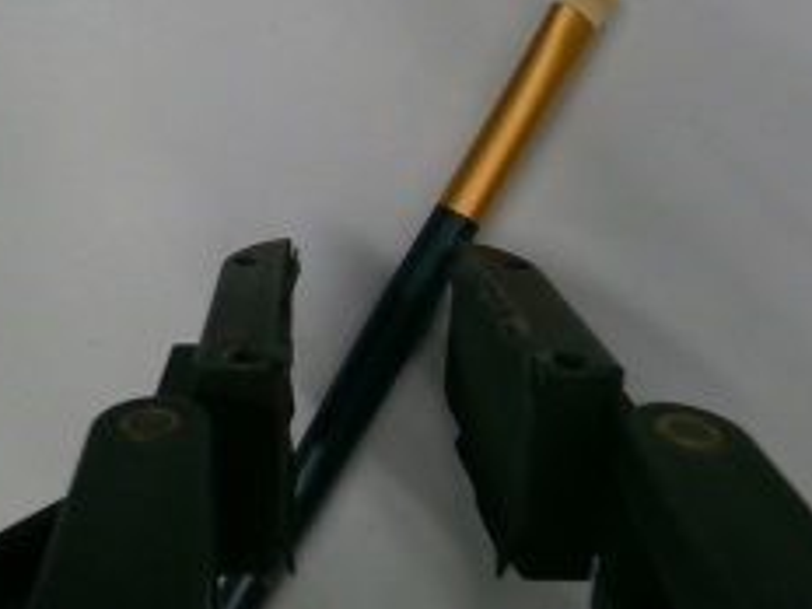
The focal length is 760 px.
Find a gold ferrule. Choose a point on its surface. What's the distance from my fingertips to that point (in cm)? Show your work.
Where the fingertips would meet: at (357, 289), depth ≈ 11.2 cm
Gold ferrule: at (561, 40), depth ≈ 12.0 cm
Ahead = object depth - fingertip depth = 12.0 - 11.2 = 0.8 cm
Right of the fingertips ≈ 3.3 cm
Down from the fingertips ≈ -3.9 cm
Distance = √(ahead² + right² + down²) = √(0.8² + 3.3² + (-3.9)²) = 5.2 cm
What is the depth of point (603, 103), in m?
0.121
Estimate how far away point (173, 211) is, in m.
0.130
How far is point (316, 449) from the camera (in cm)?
11.8
